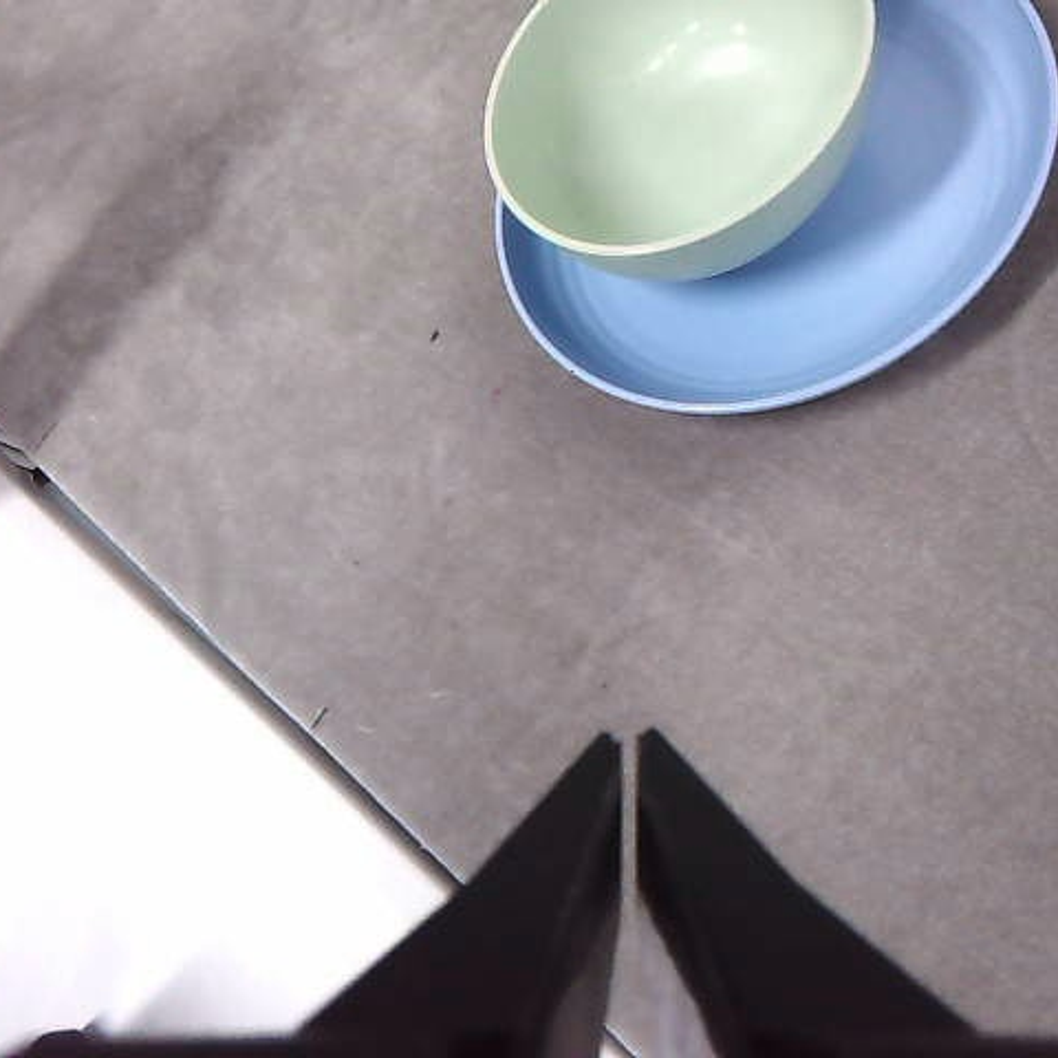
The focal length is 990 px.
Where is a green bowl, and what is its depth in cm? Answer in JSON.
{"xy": [673, 124], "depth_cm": 39.0}
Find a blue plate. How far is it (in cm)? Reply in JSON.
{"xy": [904, 245], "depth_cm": 34.3}
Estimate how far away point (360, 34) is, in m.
0.48
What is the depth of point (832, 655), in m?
0.31
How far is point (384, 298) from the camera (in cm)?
42.5
